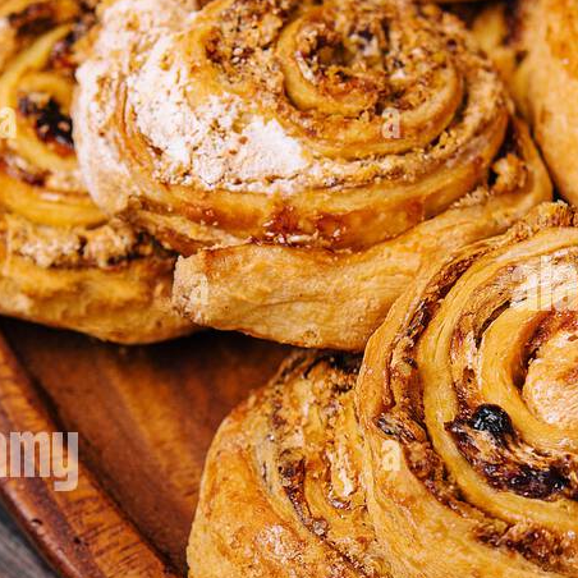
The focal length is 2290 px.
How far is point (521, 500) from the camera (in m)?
0.254
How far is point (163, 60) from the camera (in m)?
0.277
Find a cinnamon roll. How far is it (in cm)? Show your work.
Position in the image: (297, 142)
Edge pixels: (81, 73), (526, 209)
Size in pixels = √((526 - 81)² + (209 - 73)²) = 465 px
Real size ≈ 5.6 cm
Distance = focal length · real size / size in pixels = 2290 · 5.6 / 465 = 27.6 cm
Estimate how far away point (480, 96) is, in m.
0.280
